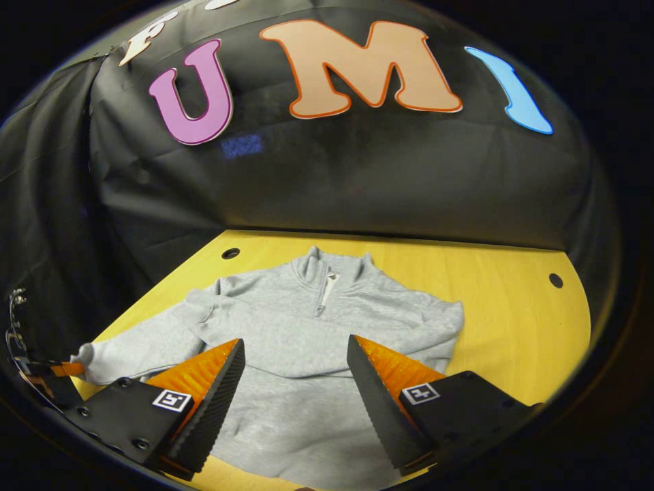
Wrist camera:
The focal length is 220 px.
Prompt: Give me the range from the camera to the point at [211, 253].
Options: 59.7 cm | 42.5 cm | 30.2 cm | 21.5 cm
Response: 59.7 cm

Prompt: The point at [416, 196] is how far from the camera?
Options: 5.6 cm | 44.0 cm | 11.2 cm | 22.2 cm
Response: 44.0 cm

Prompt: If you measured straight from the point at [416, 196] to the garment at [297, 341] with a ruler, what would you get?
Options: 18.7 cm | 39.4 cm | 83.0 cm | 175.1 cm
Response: 39.4 cm

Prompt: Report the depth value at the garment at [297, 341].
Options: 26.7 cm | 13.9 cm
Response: 26.7 cm

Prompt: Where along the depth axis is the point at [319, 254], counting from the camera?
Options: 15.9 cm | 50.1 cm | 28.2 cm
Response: 50.1 cm

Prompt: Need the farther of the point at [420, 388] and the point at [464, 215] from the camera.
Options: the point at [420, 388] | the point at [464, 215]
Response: the point at [464, 215]

